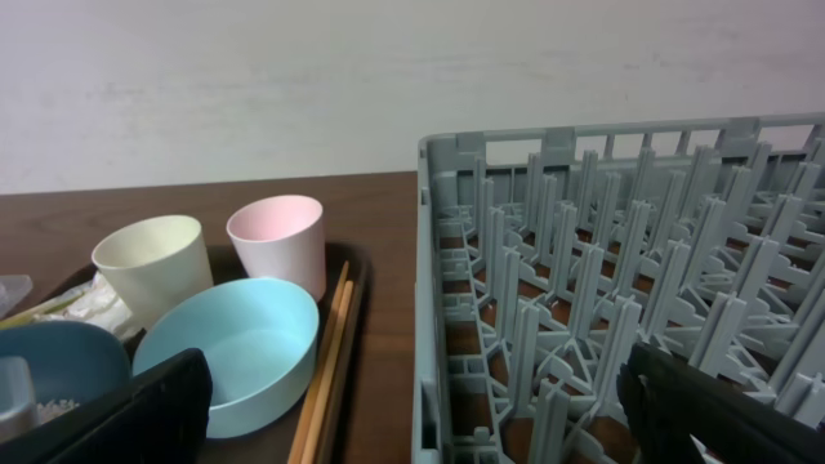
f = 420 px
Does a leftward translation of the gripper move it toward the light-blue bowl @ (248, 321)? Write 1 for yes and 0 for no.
1
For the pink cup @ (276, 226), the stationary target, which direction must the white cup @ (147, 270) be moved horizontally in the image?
right
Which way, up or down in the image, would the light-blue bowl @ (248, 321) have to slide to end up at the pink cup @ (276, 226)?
up
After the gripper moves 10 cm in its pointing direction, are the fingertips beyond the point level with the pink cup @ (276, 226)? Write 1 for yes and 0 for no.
0
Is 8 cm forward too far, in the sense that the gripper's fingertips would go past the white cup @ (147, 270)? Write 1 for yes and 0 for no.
0
